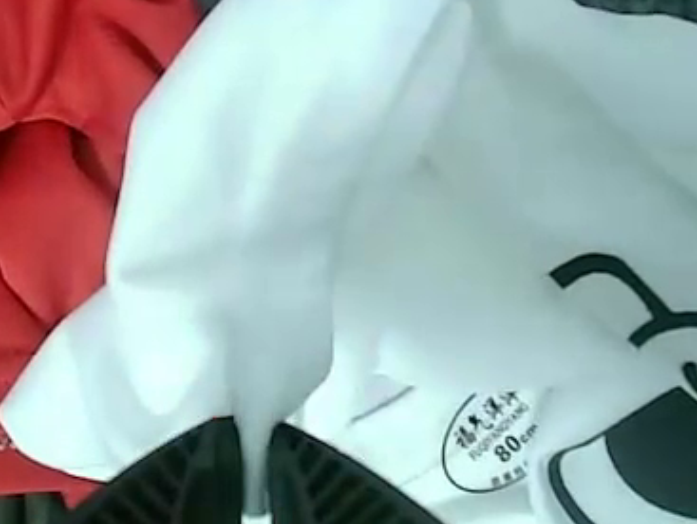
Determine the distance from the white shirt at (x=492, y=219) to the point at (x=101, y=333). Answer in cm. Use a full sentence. The point at (x=101, y=333) lies at a distance from the white shirt at (x=492, y=219) of about 7.7 centimetres.
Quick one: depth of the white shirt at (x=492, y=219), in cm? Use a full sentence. The white shirt at (x=492, y=219) has a depth from the camera of 16.9 centimetres.
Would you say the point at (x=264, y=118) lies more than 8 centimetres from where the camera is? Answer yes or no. yes
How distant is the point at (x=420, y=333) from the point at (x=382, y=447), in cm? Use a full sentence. distance from the point at (x=382, y=447) to the point at (x=420, y=333) is roughly 2.9 centimetres
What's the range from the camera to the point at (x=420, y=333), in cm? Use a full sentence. The depth of the point at (x=420, y=333) is 16.7 centimetres.
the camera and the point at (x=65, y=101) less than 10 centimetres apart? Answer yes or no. no
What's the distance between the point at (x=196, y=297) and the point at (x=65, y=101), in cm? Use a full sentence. The point at (x=65, y=101) lies at a distance from the point at (x=196, y=297) of about 6.7 centimetres.
